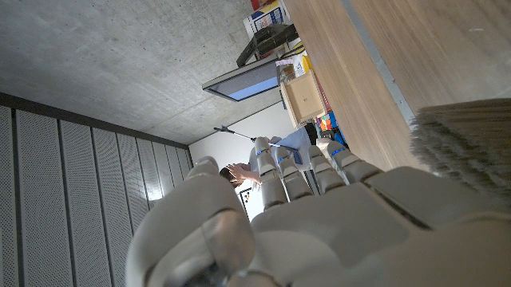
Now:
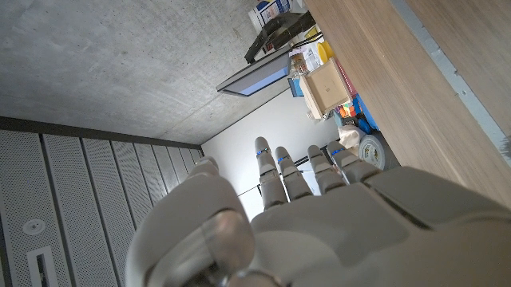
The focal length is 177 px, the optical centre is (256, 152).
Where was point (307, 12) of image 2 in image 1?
[292, 24]
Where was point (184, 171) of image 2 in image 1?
[167, 170]
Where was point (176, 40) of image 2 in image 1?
[170, 35]
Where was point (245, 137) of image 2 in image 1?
[236, 142]
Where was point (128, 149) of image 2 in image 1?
[109, 139]
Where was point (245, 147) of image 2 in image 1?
[233, 153]
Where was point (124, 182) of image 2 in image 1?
[99, 172]
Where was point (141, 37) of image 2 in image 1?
[134, 26]
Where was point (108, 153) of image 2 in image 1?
[86, 140]
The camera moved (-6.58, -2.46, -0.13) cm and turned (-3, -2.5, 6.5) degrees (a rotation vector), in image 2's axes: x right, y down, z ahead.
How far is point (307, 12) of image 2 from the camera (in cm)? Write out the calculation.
Match in image 1: (292, 24)
Lens distortion: small, but non-square pixels can throw off triangulation
Estimated depth ≈ 58.3 cm
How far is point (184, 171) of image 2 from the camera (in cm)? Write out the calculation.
Match in image 1: (167, 170)
Lens distortion: small
Without the rotation = (167, 170) rotated by (3, 2.5, -6.5) degrees = (179, 170)
Shift in x = 179 - 184 = -5 px, too small to triangulate
Estimated depth ≈ 215.5 cm
